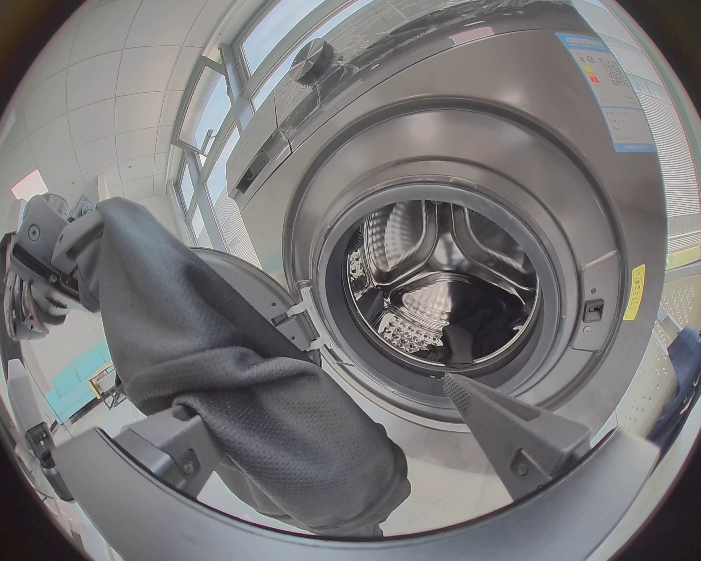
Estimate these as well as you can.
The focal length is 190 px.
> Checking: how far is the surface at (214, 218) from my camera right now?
~212.1 cm
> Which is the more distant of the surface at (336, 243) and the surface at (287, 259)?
the surface at (287, 259)
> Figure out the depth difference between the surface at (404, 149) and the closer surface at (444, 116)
~3.4 cm
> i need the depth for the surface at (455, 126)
~11.6 cm
